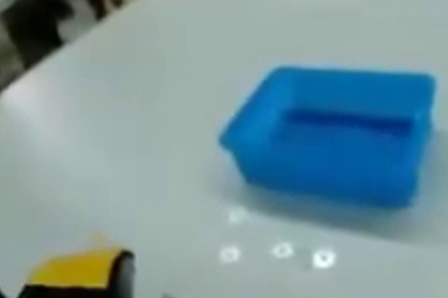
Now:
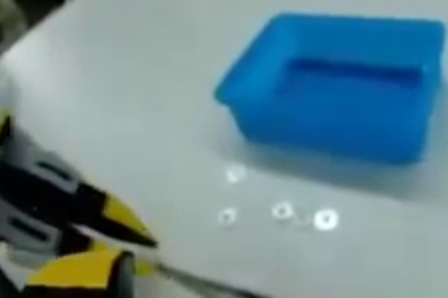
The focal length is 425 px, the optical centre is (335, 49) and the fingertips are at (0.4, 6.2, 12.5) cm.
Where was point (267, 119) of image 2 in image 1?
[266, 164]
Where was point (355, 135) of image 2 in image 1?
[350, 180]
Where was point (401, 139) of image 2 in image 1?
[393, 184]
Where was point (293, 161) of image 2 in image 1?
[291, 204]
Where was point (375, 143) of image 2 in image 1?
[368, 187]
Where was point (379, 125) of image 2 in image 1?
[372, 171]
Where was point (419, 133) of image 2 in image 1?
[410, 178]
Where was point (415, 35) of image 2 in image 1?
[406, 87]
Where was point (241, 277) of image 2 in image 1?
out of view
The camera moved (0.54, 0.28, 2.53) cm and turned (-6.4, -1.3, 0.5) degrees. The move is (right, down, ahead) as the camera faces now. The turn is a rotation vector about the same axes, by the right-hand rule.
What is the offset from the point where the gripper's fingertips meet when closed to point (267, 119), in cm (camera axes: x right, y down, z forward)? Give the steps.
Match in image 1: (266, 164)
Lens distortion: small
Without the rotation = (266, 164) rotated by (6.4, 1.3, -0.5) degrees = (278, 115)
Parallax in x = 278 - 267 = 11 px
Pixels from centre = 278 - 335 = -57 px
Depth = (focal length * move right - pixels from centre * move ahead) / parallax = (425 * 0.54 - (-57) * 2.53) / 11 = (229.5 - (-144.21)) / 11 = 373.71 / 11 = 34.0 cm
Right of the camera: about -5.6 cm
Down from the camera: about 5.7 cm
Offset = (right, down, depth) - fingertips = (-5.6, 5.7, 34.0) - (0.4, 6.2, 12.5) = (-6.0, -0.5, 21.5) cm
If I closed now, would that point be between the fingertips? no
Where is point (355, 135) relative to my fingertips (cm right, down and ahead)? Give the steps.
Match in image 1: (350, 180)
Lens distortion: small
Without the rotation = (350, 180) rotated by (6.4, 1.3, -0.5) degrees = (360, 129)
Parallax in y = 129 - 135 = -6 px, too small to triangulate
Estimated depth: about 30.7 cm
Right of the camera = (x - centre x) * depth / focal length = (355 - 335) * 30.7 / 425 = 1.4 cm
Down from the camera = (y - centre y) * depth / focal length = (135 - 49) * 30.7 / 425 = 6.2 cm
Offset = (right, down, depth) - fingertips = (1.4, 6.2, 30.7) - (0.4, 6.2, 12.5) = (1.0, 0.0, 18.2) cm
If I closed now, would that point be between the fingertips? no
